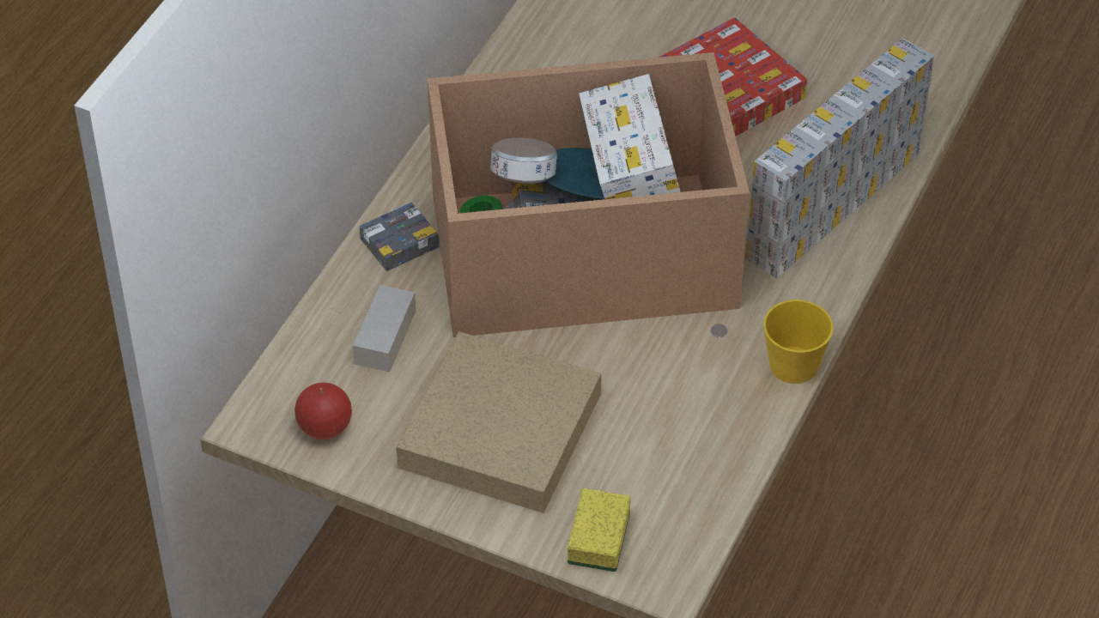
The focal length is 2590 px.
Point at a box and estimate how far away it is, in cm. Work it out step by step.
Pixel: (398, 236)
Endpoints: (369, 250), (428, 222)
Size in the image = √((428 − 369)² + (250 − 222)²) = 65 px
Real size ≈ 8.9 cm
Distance from the camera = focal length × real size ÷ size in the image = 2590 × 8.9 ÷ 65 = 354.6 cm
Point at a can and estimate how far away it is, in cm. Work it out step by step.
Pixel: (523, 160)
Endpoints: (491, 157), (556, 162)
Size in the image = √((556 − 491)² + (162 − 157)²) = 65 px
Real size ≈ 8.3 cm
Distance from the camera = focal length × real size ÷ size in the image = 2590 × 8.3 ÷ 65 = 330.7 cm
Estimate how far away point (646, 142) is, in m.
3.30
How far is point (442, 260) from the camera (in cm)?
346.0
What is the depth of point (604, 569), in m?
3.13
